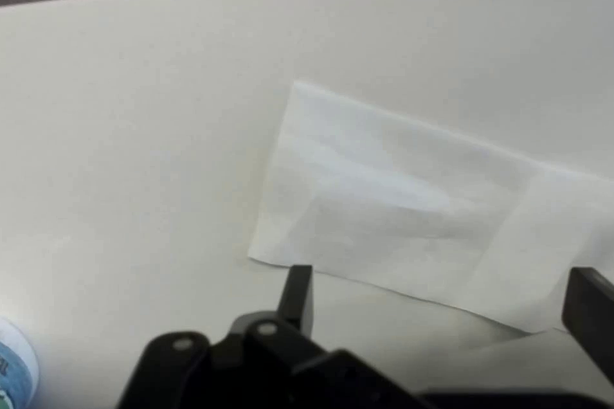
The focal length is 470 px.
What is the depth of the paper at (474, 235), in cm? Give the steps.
Actual span ≈ 8.1 cm
Opposite edges: (453, 305), (501, 149)
Span in pixels = √((501 - 453)² + (305 - 149)²) = 163 px
Distance from the camera = focal length × actual span / span in pixels = 470 × 8.1 / 163 = 23.4 cm
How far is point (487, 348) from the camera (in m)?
0.248
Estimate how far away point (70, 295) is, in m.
0.210
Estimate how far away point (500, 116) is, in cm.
22.6
